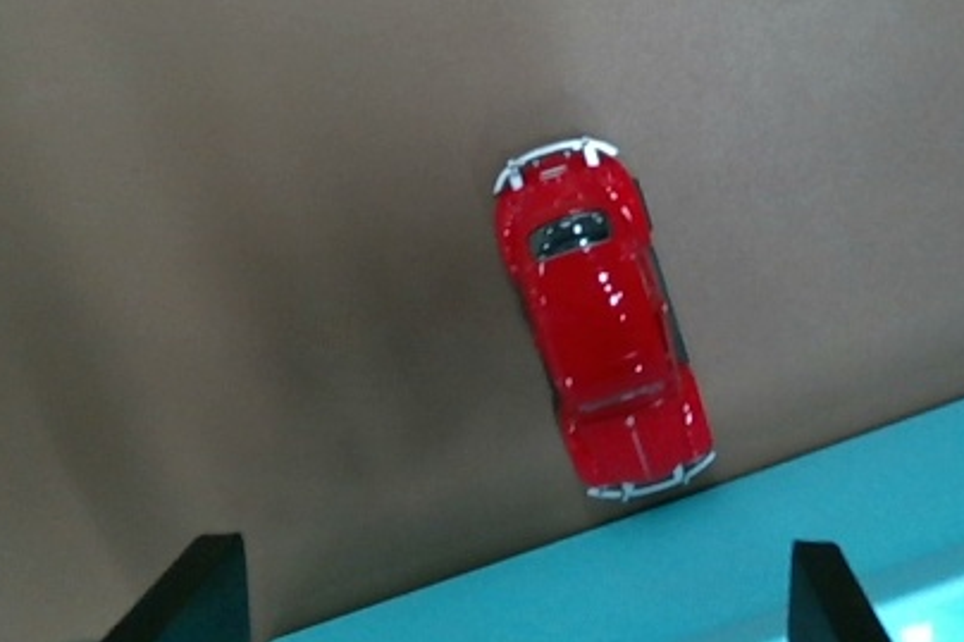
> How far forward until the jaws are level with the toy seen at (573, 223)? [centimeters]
The toy seen at (573, 223) is 10.8 cm ahead.
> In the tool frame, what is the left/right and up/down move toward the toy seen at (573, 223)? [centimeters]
Shift 0.8 cm to the right and 4.9 cm up.
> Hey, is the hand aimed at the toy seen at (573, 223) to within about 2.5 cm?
No.
